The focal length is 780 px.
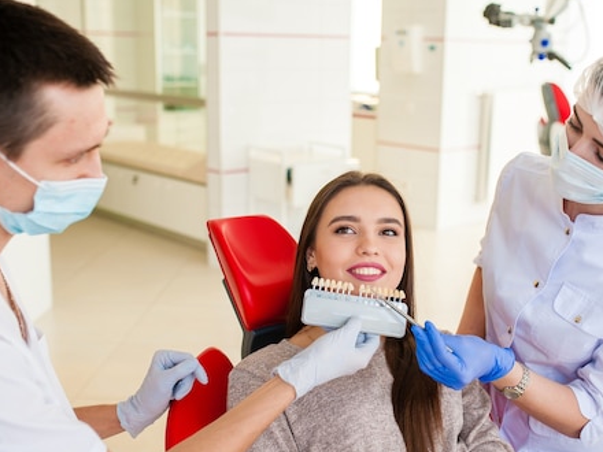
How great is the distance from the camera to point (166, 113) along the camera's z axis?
5.16 metres

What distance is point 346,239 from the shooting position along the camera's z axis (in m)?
1.61

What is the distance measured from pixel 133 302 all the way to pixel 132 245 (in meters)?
1.13

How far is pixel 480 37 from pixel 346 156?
1.47 metres

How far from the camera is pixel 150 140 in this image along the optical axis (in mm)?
5406

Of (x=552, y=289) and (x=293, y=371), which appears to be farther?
(x=552, y=289)

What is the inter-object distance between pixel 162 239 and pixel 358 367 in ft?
13.4

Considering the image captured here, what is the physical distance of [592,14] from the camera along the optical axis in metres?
6.05

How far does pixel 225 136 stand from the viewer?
4.48 meters

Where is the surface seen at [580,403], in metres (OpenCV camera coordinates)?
(0.52, 0.33, 1.43)

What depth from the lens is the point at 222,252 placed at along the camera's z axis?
1.67m

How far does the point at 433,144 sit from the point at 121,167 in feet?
7.25

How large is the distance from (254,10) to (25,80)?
3621 mm

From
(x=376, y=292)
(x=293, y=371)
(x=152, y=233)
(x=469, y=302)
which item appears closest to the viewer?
(x=293, y=371)

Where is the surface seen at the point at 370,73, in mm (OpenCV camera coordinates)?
(631, -1392, 7061)

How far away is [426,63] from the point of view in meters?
5.39

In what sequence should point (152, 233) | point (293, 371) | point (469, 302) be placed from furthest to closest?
point (152, 233) → point (469, 302) → point (293, 371)

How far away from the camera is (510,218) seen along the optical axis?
5.42 ft

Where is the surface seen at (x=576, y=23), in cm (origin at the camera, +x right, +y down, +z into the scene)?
(220, -162, 610)

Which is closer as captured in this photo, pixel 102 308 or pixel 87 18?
pixel 102 308

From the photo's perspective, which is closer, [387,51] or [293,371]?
[293,371]

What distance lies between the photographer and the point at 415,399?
4.96 ft

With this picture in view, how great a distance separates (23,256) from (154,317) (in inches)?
26.0
